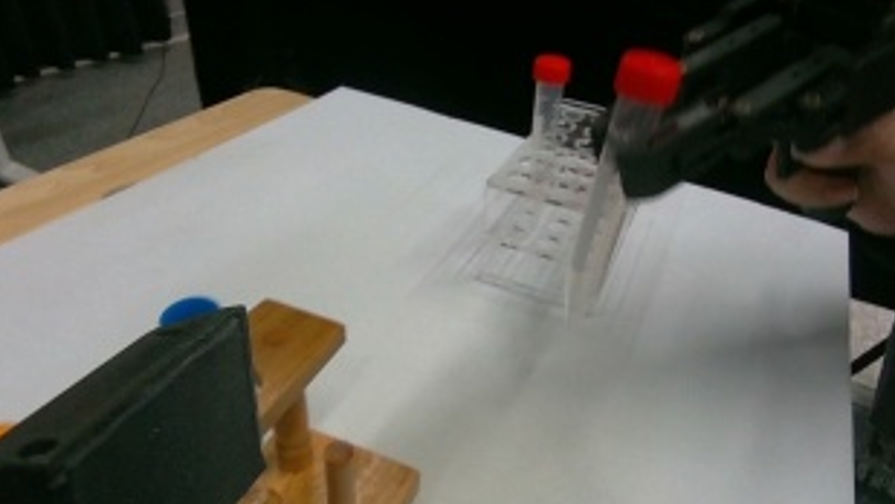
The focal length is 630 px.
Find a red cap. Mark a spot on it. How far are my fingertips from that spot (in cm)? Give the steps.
Where the fingertips would meet: at (557, 350), depth ≈ 11.4 cm
Red cap: at (647, 76), depth ≈ 20.9 cm
Ahead = object depth − fingertip depth = 20.9 − 11.4 = 9.5 cm
Right of the fingertips ≈ 3.8 cm
Down from the fingertips ≈ -8.4 cm
Straight-line distance = √(ahead² + right² + down²) = √(9.5² + 3.8² + (-8.4)²) = 13.2 cm
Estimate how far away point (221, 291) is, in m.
0.373
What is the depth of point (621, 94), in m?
0.215
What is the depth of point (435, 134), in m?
0.582
